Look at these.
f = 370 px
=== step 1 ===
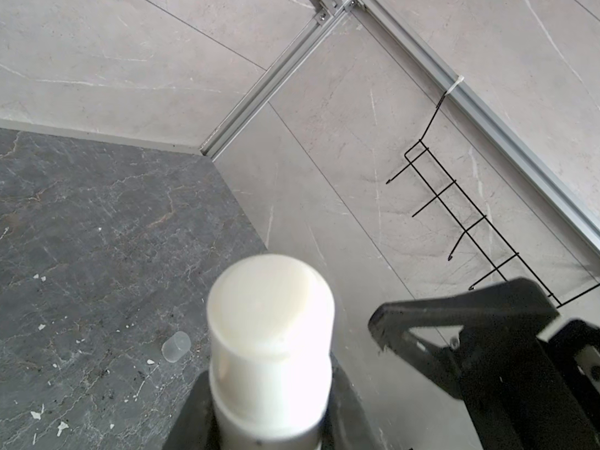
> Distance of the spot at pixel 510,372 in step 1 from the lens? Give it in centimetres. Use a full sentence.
The scene depth at the spot at pixel 510,372 in step 1 is 18.8 cm.
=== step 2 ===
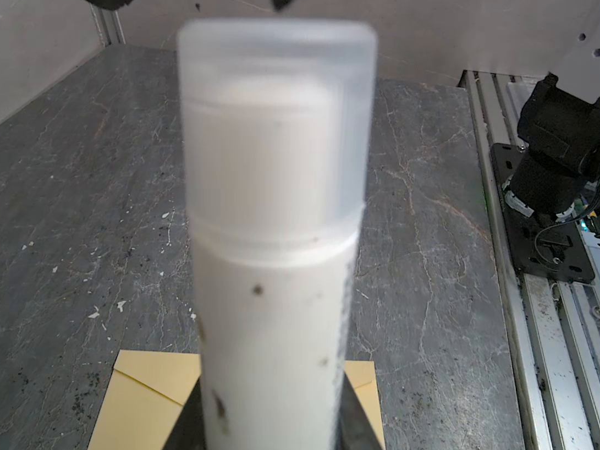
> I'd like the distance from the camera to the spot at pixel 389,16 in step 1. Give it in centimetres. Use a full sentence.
The distance between the lens and the spot at pixel 389,16 in step 1 is 69.8 cm.
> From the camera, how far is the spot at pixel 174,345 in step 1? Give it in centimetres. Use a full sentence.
The spot at pixel 174,345 in step 1 has a depth from the camera of 45.1 cm.
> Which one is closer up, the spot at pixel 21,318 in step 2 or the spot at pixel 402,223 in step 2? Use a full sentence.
Between the spot at pixel 21,318 in step 2 and the spot at pixel 402,223 in step 2, the one closer to the camera is the spot at pixel 21,318 in step 2.
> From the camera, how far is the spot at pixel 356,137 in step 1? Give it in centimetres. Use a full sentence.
Along the camera's viewing axis, the spot at pixel 356,137 in step 1 is 76.7 cm out.
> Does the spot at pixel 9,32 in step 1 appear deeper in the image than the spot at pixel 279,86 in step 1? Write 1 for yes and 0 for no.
0
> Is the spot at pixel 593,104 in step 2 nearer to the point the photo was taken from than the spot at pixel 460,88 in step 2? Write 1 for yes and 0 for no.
1
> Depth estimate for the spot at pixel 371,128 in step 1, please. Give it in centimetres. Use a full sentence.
Relative to the camera, the spot at pixel 371,128 in step 1 sits at a depth of 75.4 cm.
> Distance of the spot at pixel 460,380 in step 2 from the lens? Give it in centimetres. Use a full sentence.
The camera's distance to the spot at pixel 460,380 in step 2 comes out to 32.9 cm.
